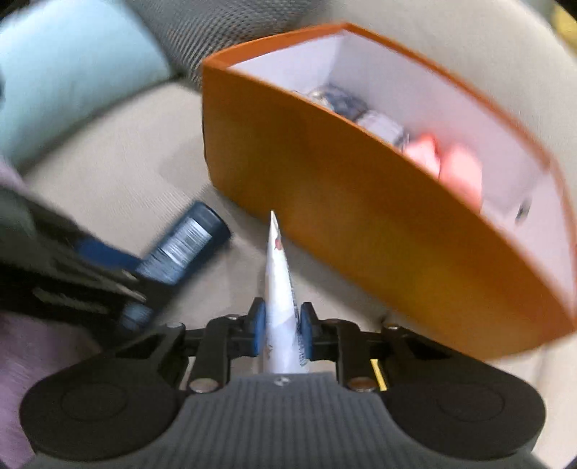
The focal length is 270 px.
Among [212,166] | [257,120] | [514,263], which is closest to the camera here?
[514,263]

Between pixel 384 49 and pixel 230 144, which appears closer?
pixel 230 144

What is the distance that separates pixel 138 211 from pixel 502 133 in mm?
357

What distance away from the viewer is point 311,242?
0.183m

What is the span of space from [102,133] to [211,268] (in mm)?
212

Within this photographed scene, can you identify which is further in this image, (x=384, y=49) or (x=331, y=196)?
(x=384, y=49)

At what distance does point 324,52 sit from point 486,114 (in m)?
0.184

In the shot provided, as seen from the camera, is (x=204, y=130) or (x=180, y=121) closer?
(x=204, y=130)

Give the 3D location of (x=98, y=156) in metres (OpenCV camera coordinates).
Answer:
(-0.189, -0.087, 0.217)

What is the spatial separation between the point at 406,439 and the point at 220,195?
204 mm

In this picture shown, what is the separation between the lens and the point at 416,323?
174 mm

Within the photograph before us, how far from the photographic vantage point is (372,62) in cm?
23.5

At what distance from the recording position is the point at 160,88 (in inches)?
10.74

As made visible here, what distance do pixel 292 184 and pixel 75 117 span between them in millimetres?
281

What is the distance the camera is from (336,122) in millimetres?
103

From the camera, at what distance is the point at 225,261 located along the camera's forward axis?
0.187m

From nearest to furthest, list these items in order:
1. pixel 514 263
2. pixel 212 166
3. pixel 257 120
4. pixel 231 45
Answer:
pixel 514 263 < pixel 257 120 < pixel 212 166 < pixel 231 45

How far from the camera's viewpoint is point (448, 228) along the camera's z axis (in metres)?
0.103

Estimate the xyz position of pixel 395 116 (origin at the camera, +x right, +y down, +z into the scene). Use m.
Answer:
(0.128, -0.145, 0.268)

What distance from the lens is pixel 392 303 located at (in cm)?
17.6

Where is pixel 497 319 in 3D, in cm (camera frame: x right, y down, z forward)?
(12.5, 4.5, 11.6)

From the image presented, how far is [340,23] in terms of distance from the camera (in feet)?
0.679

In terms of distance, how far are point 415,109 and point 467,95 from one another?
6.5cm
